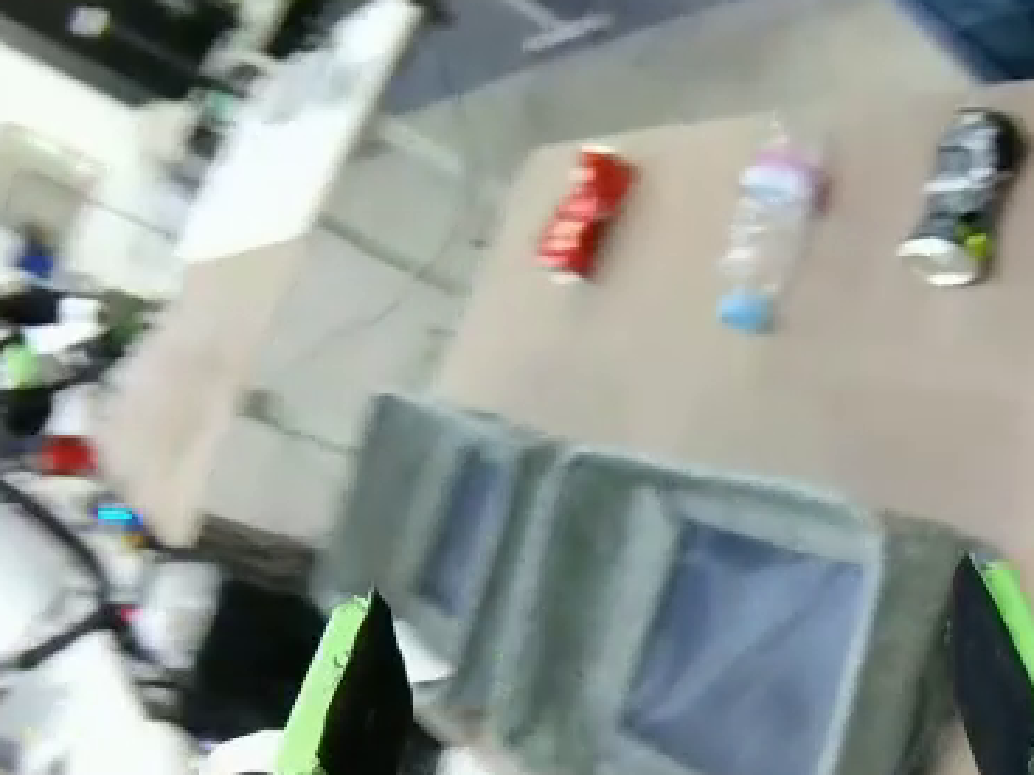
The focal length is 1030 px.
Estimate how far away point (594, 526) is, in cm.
70.6
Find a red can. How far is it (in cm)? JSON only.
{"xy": [602, 178], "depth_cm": 95.8}
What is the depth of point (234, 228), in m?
2.103
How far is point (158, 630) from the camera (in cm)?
174.7
